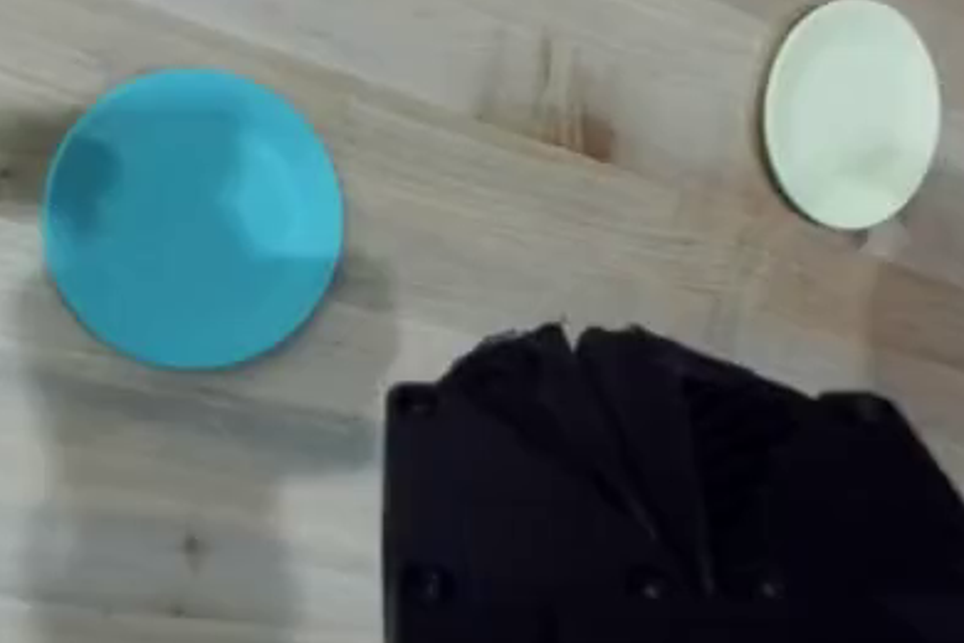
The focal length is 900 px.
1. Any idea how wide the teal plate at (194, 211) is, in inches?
4.5 in
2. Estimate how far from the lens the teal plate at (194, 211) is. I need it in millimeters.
347 mm
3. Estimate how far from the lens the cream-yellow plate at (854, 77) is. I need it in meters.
0.455 m
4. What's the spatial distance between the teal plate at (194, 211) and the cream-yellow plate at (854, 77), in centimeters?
34.0 cm
